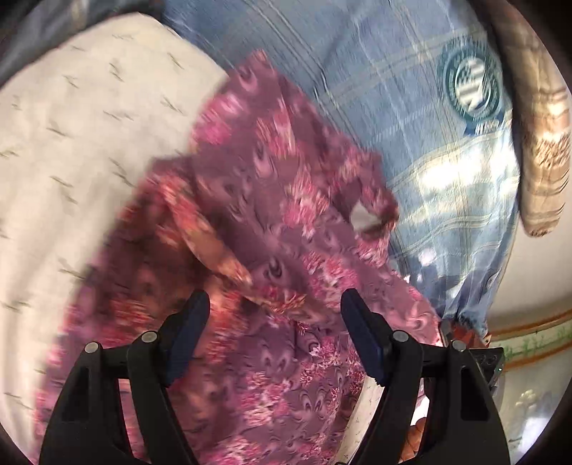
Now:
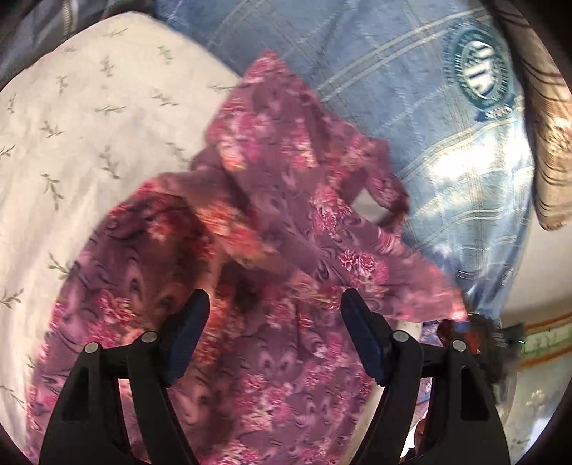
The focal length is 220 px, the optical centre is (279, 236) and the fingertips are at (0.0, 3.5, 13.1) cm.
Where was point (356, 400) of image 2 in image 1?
[347, 397]
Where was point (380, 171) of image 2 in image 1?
[373, 182]
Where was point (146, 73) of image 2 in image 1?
[151, 76]
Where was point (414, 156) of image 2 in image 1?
[404, 167]
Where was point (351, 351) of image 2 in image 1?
[343, 351]
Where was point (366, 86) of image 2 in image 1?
[363, 101]
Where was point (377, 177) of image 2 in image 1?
[370, 187]
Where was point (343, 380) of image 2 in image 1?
[336, 378]
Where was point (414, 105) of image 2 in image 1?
[406, 119]
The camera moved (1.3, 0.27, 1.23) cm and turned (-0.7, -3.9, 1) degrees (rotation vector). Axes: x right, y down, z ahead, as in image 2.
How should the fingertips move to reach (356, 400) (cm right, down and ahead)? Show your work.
Same point in image 1: (347, 397)
Lens distortion: too large to triangulate
Estimated depth ≈ 21.0 cm
Right of the camera ≈ 9.7 cm
Down from the camera ≈ 20.9 cm
Offset = (right, down, depth) − fingertips = (9.7, 20.9, 21.0) − (0.0, 3.5, 13.1) = (9.7, 17.4, 7.9) cm
Between the fingers? no
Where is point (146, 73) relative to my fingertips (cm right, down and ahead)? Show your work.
Same point in image 1: (151, 76)
Lens distortion: too large to triangulate
Estimated depth ≈ 12.0 cm
Right of the camera ≈ -11.2 cm
Down from the camera ≈ -13.6 cm
Offset = (right, down, depth) − fingertips = (-11.2, -13.6, 12.0) − (0.0, 3.5, 13.1) = (-11.2, -17.1, -1.1) cm
Between the fingers? no
